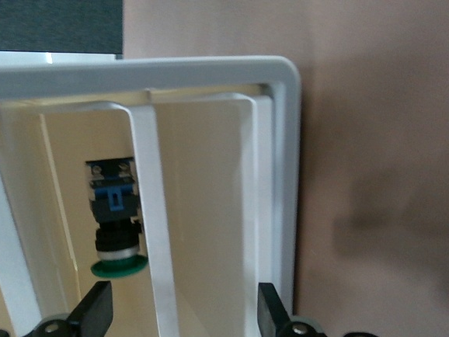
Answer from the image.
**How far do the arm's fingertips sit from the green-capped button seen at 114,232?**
~6.6 centimetres

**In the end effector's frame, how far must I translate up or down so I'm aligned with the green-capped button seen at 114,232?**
up: 3.2 centimetres

